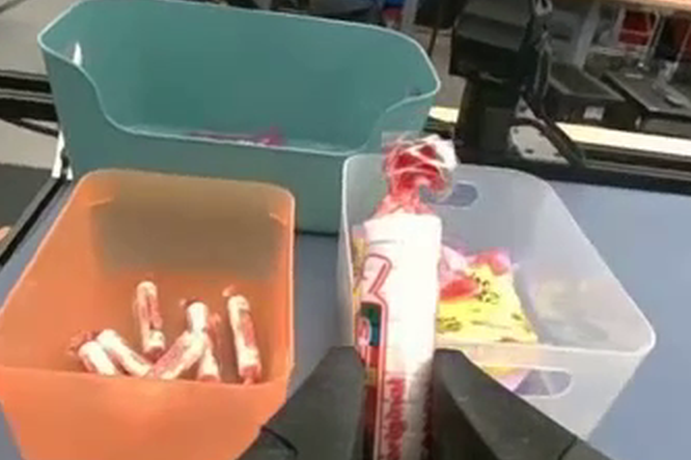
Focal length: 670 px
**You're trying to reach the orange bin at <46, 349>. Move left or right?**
left

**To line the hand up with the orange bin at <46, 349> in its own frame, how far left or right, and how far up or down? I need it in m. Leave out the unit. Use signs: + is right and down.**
(-0.157, 0.104)

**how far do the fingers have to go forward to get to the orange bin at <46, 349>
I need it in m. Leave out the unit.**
0.199

